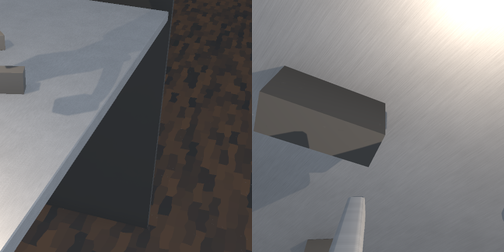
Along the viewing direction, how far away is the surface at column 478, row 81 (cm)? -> 19.2 cm.
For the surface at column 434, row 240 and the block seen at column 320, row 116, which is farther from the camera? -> The surface at column 434, row 240.
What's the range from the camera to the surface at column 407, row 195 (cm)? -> 26.7 cm.
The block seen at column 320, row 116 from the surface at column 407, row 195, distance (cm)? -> 15.1 cm.
